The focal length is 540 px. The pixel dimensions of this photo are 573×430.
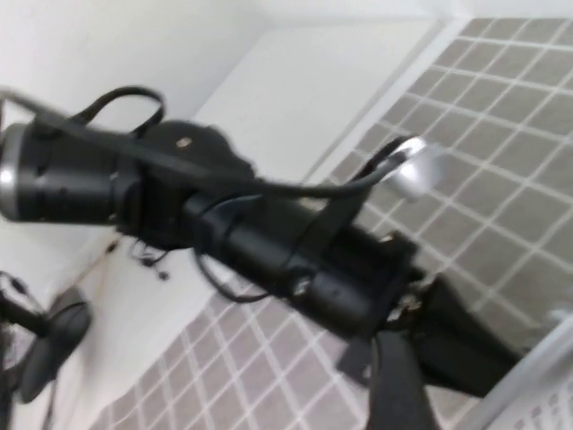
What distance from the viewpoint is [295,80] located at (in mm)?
867

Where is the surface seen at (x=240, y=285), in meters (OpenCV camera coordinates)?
(-0.049, 0.064, 0.593)

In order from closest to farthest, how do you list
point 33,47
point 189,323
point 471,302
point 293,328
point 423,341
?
point 423,341 → point 471,302 → point 293,328 → point 189,323 → point 33,47

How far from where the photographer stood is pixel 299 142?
716 millimetres

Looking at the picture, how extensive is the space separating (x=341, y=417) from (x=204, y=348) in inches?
8.60

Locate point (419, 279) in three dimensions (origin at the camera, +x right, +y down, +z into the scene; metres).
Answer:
(0.070, 0.027, 0.283)

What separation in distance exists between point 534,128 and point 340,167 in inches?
8.58

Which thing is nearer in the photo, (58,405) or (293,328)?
(293,328)

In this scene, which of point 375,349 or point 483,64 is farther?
point 483,64

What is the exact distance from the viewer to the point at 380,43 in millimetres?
726

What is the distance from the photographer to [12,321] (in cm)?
85.9

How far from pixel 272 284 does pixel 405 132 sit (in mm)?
321

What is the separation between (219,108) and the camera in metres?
1.062

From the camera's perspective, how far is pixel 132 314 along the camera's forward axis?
74.6 cm

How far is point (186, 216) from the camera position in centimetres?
29.2

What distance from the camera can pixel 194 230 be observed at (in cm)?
29.2

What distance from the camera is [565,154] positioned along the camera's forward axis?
1.263ft

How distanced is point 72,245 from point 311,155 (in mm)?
763

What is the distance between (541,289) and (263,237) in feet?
0.591

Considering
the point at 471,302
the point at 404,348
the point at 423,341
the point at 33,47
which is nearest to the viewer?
the point at 404,348

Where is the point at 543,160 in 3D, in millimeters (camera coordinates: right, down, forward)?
(186, -47, 396)

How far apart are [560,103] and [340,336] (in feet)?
0.905

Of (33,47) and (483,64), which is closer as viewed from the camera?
(483,64)
